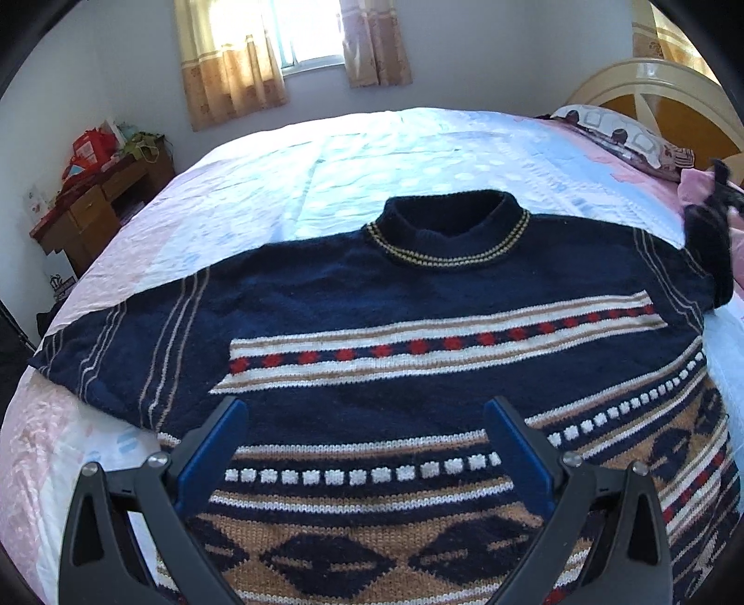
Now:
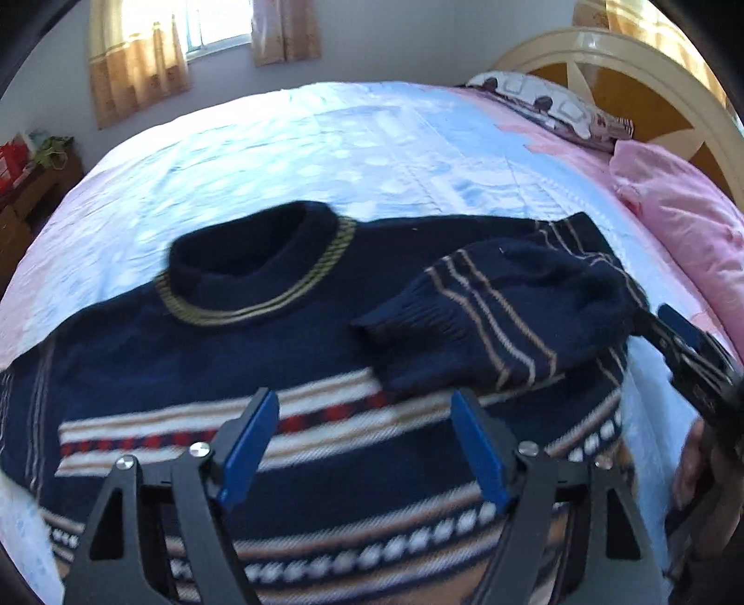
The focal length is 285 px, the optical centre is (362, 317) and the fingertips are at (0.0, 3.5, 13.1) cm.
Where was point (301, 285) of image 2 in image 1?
[500, 248]
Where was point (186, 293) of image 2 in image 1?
[403, 241]
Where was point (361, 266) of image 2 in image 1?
[539, 241]
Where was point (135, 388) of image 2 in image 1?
[343, 311]
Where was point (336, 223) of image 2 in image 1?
[519, 210]
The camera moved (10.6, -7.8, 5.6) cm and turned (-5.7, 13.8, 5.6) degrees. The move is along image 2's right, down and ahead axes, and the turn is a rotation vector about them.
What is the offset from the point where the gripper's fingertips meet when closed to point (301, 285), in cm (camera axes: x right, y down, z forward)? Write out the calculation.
Same point in image 1: (500, 248)
Lens distortion: too large to triangulate
Depth ≈ 20.3 cm
Right of the camera ≈ -4.5 cm
Down from the camera ≈ -2.3 cm
From the fingertips = (right, down, depth) - fingertips = (-4.5, -2.3, 20.3) - (0.0, 3.5, 13.1) = (-4.5, -5.8, 7.2) cm
Would the fingertips close on that exact spot? no
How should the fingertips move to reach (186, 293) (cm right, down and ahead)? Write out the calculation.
Same point in image 1: (403, 241)
Lens distortion: too large to triangulate
Depth ≈ 19.2 cm
Right of the camera ≈ -13.8 cm
Down from the camera ≈ -1.9 cm
From the fingertips = (right, down, depth) - fingertips = (-13.8, -1.9, 19.2) - (0.0, 3.5, 13.1) = (-13.8, -5.4, 6.1) cm
Would the fingertips close on that exact spot? no
